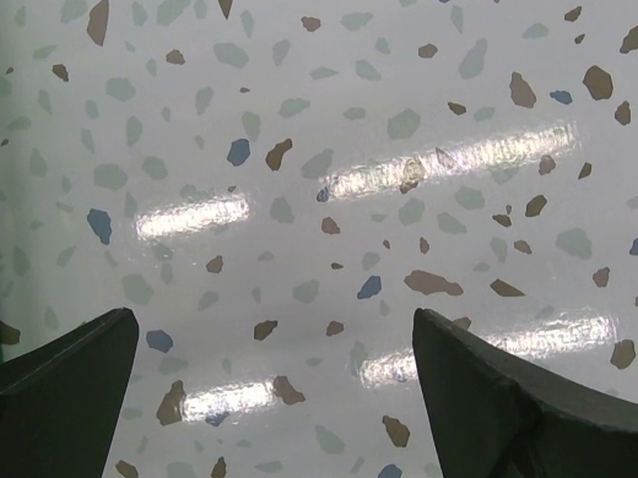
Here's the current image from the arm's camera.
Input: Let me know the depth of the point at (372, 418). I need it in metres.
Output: Maybe 0.260 m.
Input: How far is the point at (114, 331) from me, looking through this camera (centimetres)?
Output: I'd say 12.8 cm.
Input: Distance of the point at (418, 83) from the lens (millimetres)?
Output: It's roughly 263 mm from the lens.
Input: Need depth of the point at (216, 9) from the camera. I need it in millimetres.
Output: 266 mm.
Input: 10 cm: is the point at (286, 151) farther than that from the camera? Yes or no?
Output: Yes
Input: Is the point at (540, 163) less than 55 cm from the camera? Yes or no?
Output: Yes
